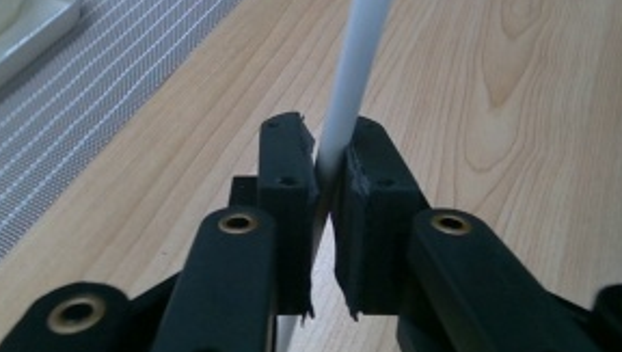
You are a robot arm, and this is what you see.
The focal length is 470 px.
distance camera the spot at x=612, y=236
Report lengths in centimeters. That's 19.1 centimeters.
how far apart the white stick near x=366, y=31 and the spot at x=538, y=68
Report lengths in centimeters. Roughly 20.5 centimeters in a straight line.
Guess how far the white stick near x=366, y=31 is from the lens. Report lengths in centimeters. Close to 7.7 centimeters.
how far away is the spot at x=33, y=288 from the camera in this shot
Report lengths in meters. Depth: 0.187 meters.
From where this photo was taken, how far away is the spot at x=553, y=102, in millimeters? The depth is 233 millimeters.
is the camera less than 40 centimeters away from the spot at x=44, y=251 yep
